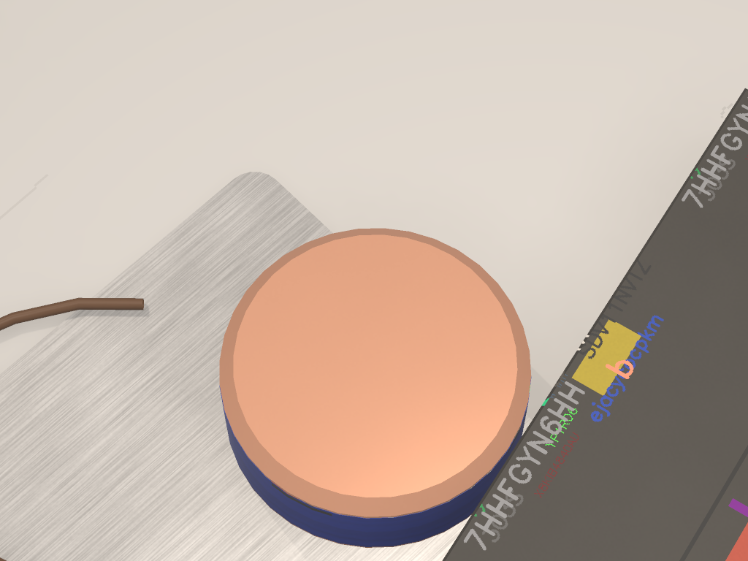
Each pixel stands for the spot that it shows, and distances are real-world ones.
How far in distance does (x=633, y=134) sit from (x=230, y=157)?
0.402ft

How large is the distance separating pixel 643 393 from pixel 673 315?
0.025m

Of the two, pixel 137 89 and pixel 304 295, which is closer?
pixel 304 295

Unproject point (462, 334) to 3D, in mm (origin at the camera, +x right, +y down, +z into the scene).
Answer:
(24, 15, 572)

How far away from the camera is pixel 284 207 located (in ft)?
2.058

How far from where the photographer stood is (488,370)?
56.8cm

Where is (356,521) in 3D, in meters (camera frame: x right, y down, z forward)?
(-0.005, 0.064, 0.559)

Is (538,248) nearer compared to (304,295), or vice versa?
(304,295)

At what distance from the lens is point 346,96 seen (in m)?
0.644

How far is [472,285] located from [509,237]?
5.0 centimetres

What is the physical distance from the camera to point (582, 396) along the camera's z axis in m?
0.568

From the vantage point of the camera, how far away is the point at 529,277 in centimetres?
61.9

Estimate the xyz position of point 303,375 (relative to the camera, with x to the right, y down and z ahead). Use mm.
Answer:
(-19, 26, 567)

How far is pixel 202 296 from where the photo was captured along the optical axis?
2.018 ft

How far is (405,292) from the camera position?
0.577 m

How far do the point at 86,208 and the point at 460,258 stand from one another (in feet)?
0.394

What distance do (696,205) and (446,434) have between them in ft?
0.329

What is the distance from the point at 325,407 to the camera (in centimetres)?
56.3

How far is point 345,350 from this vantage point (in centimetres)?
57.0

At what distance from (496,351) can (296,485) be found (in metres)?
0.066
